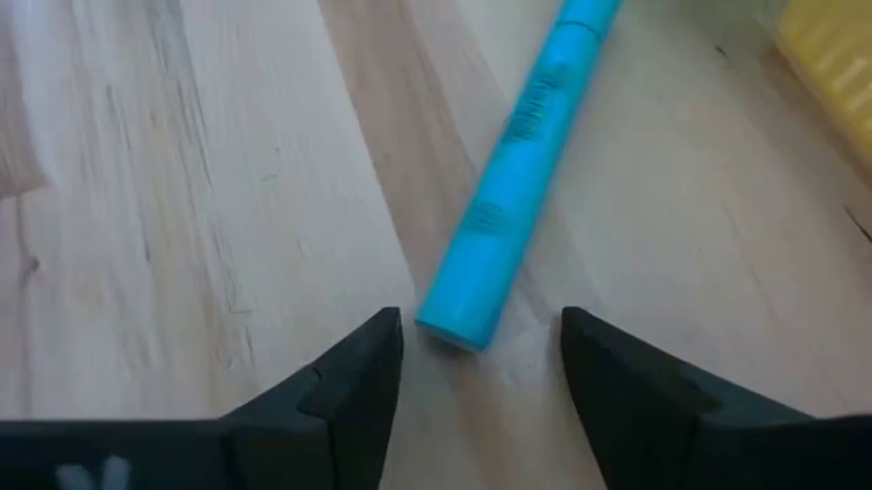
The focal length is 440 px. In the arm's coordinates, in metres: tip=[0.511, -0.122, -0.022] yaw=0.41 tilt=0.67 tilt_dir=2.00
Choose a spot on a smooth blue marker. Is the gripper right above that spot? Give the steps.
Smooth blue marker: pixel (518, 177)
Going straight down, the gripper lands at: (479, 322)
Offset right in the image ≈ 0.008 m
Offset up in the image ≈ 0.028 m
Image right, in the arm's axes = (cos(yaw), sin(yaw)) = (cos(0.41), sin(0.41)) = (0.917, 0.399)
Image up, in the arm's axes = (-sin(yaw), cos(yaw)) = (-0.399, 0.917)
Move = offset right * image right + offset up * image up = 0.008 * (0.917, 0.399) + 0.028 * (-0.399, 0.917) = (-0.004, 0.029) m
Target = tip + move = (0.511, -0.122) + (-0.004, 0.029) = (0.507, -0.093) m
Length of the move = sqrt((-0.004)^2 + 0.029^2) = 0.029 m
Lined up (within 0.02 m)? 0.029 >= 0.02, so no
